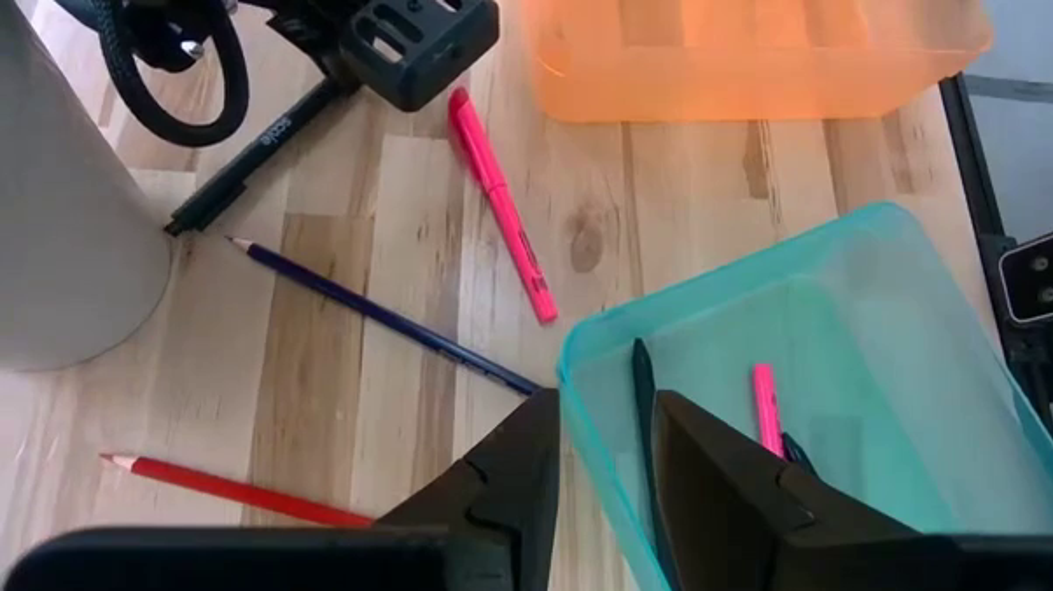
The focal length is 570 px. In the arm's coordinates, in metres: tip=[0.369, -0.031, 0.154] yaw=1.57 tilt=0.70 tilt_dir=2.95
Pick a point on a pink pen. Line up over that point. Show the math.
Pink pen: pixel (460, 112)
Going straight down, the gripper lands at: (531, 475)
Gap right in the picture ≈ -0.042 m
Gap up in the picture ≈ 0.188 m
Picture right, in the arm's axes = (cos(yaw), sin(yaw)) = (cos(1.57), sin(1.57)) = (0.001, 1.000)
Picture up, in the arm's axes = (-sin(yaw), cos(yaw)) = (-1.000, 0.001)
Move = gap right × picture right + gap up × picture up = -0.042 × (0.001, 1.000) + 0.188 × (-1.000, 0.001) = (-0.188, -0.042) m
Goal = tip + move = (0.369, -0.031) + (-0.188, -0.042) = (0.181, -0.073) m
Length of the move = √((-0.188)² + (-0.042)²) = 0.193 m
Lined up before moving (within 0.02 m)? 0.193 ≥ 0.02, so no
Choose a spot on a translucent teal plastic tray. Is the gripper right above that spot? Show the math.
Translucent teal plastic tray: pixel (836, 306)
Going straight down, the gripper lands at: (531, 475)
Gap right in the picture ≈ 0.174 m
Gap up in the picture ≈ 0.093 m
Picture right, in the arm's axes = (cos(yaw), sin(yaw)) = (cos(1.57), sin(1.57)) = (0.001, 1.000)
Picture up, in the arm's axes = (-sin(yaw), cos(yaw)) = (-1.000, 0.001)
Move = gap right × picture right + gap up × picture up = 0.174 × (0.001, 1.000) + 0.093 × (-1.000, 0.001) = (-0.093, 0.174) m
Goal = tip + move = (0.369, -0.031) + (-0.093, 0.174) = (0.276, 0.143) m
Length of the move = √((-0.093)² + 0.174²) = 0.197 m
Lined up (within 0.02 m)? 0.197 ≥ 0.02, so no
